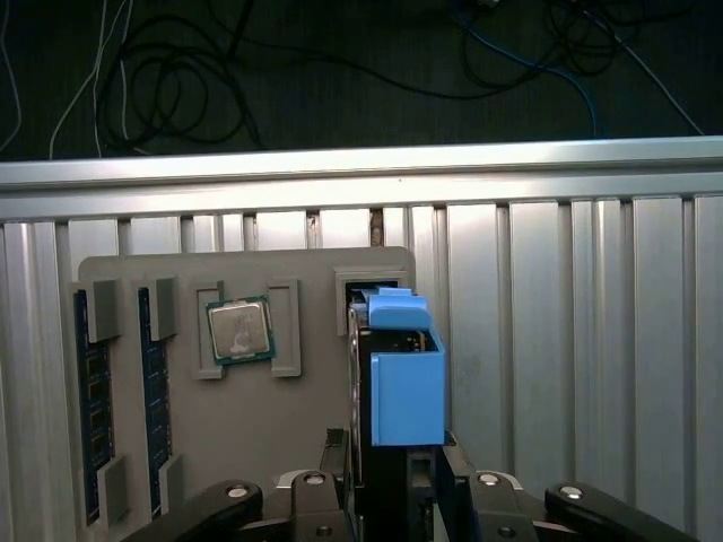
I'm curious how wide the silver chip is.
Roughly 0.033m.

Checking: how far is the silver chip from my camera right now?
Roughly 0.263m.

